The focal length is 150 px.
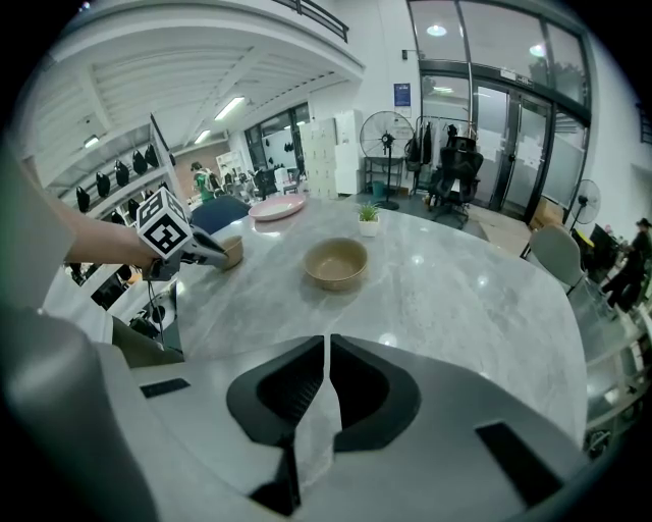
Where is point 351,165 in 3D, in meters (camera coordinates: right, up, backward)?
(0.447, 1.797, -2.641)

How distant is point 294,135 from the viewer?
3.463 metres

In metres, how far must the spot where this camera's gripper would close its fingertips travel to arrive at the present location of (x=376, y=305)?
0.165

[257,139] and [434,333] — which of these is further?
[257,139]

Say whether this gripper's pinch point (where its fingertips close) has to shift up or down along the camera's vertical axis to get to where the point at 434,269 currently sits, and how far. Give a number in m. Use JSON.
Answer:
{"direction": "up", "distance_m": 0.033}

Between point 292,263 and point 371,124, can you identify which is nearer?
point 292,263

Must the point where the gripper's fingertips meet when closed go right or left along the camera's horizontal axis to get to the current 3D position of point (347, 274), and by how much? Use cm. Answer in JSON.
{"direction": "right", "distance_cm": 4.4}

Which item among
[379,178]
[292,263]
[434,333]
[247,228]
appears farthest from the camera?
[379,178]

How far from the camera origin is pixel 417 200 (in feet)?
8.200

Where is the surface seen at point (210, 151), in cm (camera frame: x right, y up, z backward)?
(-379.5, 349.8, -359.2)

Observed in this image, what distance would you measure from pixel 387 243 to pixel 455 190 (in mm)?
1984

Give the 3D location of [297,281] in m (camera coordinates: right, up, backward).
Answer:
(-0.062, -0.044, -0.307)

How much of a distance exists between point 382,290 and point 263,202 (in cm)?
65.6

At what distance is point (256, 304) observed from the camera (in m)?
0.273

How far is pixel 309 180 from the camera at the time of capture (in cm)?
341.9

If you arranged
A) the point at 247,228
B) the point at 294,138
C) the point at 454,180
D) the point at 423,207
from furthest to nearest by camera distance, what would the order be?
the point at 294,138
the point at 423,207
the point at 454,180
the point at 247,228

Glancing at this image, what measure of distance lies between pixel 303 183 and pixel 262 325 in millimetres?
4216

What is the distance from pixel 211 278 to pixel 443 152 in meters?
2.344

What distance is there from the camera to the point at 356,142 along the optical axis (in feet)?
8.029

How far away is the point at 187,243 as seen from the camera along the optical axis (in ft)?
0.738

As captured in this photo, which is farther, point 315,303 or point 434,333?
point 315,303

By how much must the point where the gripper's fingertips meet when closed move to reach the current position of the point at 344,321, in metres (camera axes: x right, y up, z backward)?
(0.033, -0.043, -0.123)

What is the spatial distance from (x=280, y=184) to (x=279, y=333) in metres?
4.348

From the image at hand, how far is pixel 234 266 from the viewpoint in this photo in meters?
0.372

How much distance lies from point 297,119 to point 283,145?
88.1 cm

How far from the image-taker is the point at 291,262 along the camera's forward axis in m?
0.357

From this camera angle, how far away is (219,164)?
400.8cm
